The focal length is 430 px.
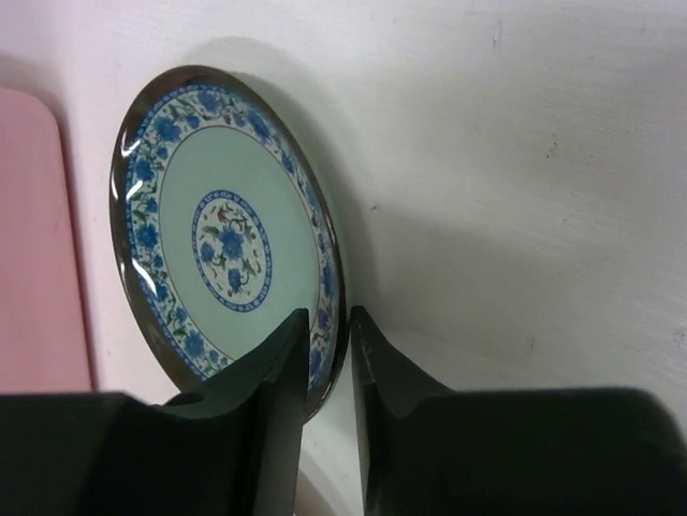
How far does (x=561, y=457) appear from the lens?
30mm

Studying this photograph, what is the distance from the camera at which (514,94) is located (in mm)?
105

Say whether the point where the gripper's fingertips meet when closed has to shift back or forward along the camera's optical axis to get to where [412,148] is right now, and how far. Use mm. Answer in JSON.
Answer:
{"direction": "back", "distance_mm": 23}

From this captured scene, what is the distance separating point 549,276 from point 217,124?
0.126m

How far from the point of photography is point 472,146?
0.115m

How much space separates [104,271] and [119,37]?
14.5 centimetres

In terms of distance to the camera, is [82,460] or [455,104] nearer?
[82,460]

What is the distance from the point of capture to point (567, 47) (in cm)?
9.6

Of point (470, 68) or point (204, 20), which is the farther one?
point (204, 20)

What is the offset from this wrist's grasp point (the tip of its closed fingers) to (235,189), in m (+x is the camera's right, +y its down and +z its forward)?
(-0.038, -0.047, 0.017)

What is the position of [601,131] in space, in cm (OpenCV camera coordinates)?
(5.9, -3.0, 9.6)

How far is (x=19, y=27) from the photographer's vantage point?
27.2 cm

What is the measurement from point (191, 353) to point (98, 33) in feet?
0.563

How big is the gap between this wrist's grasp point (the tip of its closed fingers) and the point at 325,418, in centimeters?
5.4

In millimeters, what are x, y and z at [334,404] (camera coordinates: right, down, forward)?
(-5, 58, 171)

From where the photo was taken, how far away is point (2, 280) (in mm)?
264

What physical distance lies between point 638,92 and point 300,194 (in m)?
0.097

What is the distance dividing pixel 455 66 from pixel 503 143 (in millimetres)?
25

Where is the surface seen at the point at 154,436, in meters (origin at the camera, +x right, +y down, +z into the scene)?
(-0.020, 0.018, 0.043)

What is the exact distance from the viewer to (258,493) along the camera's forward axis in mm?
81

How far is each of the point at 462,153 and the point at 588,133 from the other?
3.1 centimetres

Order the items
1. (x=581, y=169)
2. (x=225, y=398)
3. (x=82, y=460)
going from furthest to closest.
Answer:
(x=581, y=169) → (x=225, y=398) → (x=82, y=460)

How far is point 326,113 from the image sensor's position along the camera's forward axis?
14.2 centimetres

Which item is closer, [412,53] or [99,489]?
[99,489]

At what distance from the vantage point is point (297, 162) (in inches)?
5.60

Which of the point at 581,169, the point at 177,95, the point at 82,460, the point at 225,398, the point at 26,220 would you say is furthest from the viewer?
the point at 26,220

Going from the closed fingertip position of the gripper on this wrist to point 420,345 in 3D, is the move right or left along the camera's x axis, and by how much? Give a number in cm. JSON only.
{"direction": "right", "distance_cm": 3.0}
